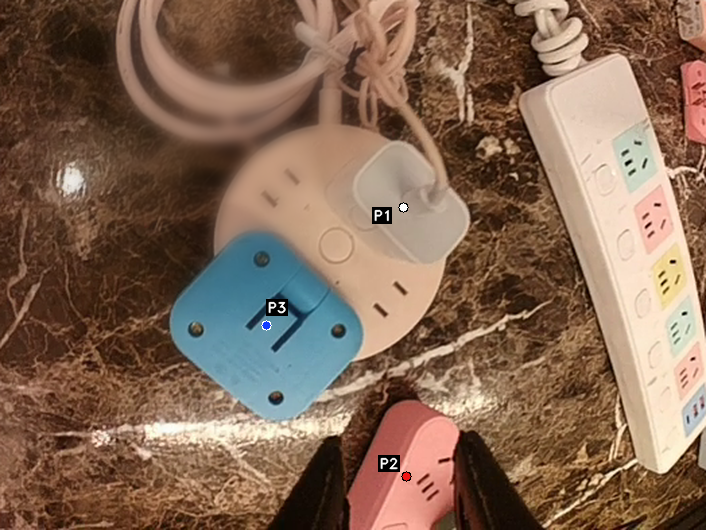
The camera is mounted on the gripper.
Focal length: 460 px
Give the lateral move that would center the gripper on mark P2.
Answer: right: 0.004 m
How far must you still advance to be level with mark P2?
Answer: 0.061 m
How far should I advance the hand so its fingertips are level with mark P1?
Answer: 0.076 m
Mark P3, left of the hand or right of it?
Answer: left
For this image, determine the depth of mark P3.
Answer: 0.161 m
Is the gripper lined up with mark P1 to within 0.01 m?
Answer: no
